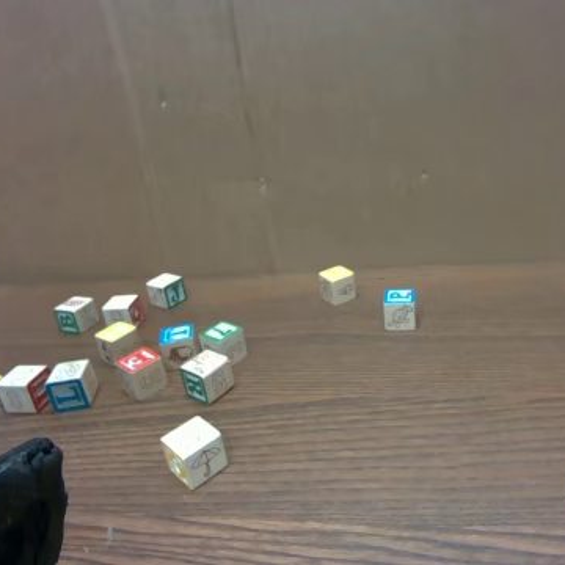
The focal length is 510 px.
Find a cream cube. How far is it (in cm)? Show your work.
Location: (120, 338)
Opposite edges: (99, 354), (135, 327)
Size in the image = √((135 - 99)² + (354 - 327)²) = 45 px
Actual size ≈ 4.4 cm
Depth = focal length × actual size / size in the image = 510 × 4.4 / 45 = 49.9 cm
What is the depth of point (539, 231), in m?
0.598
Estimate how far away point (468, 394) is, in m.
0.397
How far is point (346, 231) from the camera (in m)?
0.628
